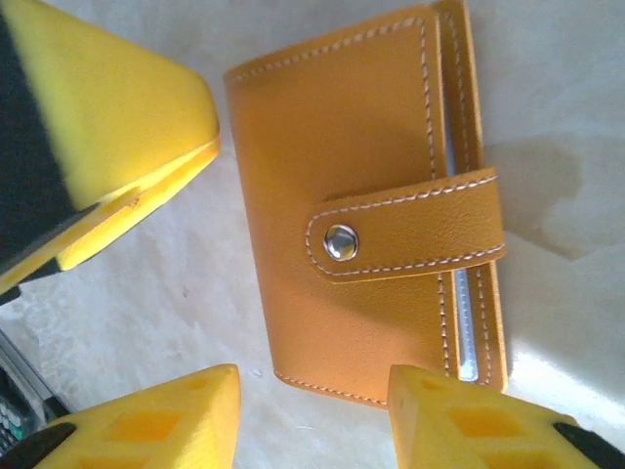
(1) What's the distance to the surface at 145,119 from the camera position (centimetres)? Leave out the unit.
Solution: 7.4
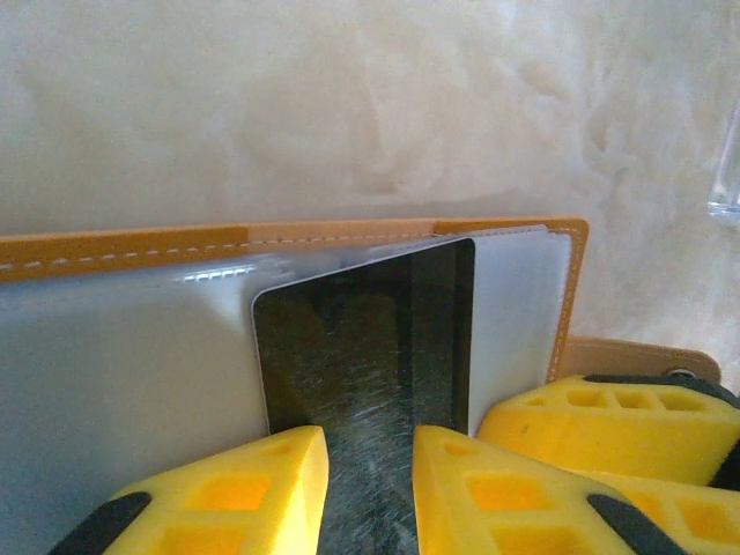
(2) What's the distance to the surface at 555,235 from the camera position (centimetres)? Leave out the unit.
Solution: 12.2
